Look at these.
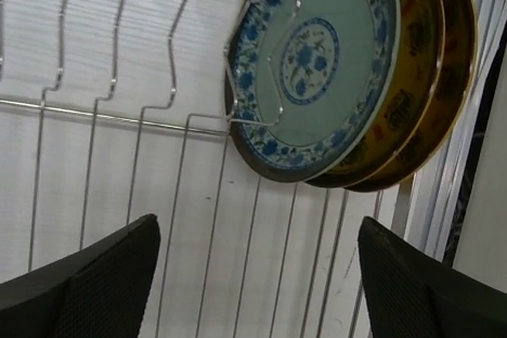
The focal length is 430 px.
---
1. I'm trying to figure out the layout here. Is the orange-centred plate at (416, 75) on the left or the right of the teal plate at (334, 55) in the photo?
Right
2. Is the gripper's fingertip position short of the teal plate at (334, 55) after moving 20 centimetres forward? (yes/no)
No
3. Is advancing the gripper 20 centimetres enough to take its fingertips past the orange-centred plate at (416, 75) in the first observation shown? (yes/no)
Yes
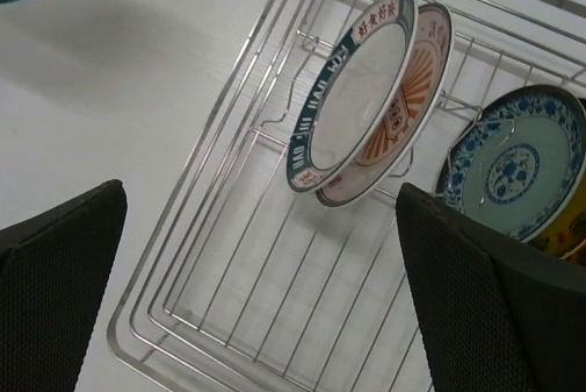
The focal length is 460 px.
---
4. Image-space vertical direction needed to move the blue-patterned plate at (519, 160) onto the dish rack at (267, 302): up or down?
Down
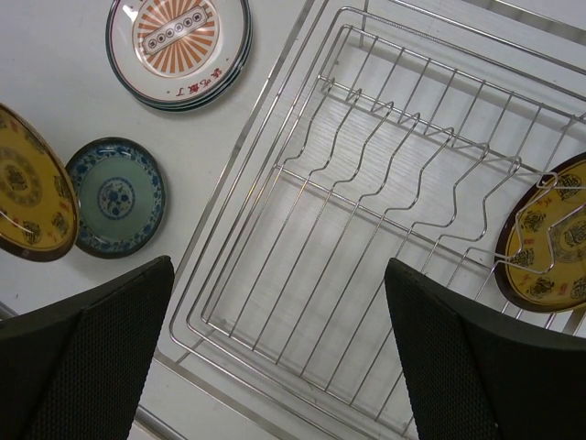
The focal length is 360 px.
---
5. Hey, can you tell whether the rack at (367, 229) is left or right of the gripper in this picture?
Right
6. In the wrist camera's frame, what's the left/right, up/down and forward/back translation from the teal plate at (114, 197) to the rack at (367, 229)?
Right: 30.8 centimetres, down: 4.0 centimetres, back: 5.3 centimetres
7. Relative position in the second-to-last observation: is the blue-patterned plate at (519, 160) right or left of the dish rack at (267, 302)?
Right
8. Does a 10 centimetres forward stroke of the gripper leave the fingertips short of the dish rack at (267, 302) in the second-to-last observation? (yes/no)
No
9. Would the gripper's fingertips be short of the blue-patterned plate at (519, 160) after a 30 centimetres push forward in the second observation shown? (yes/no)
No
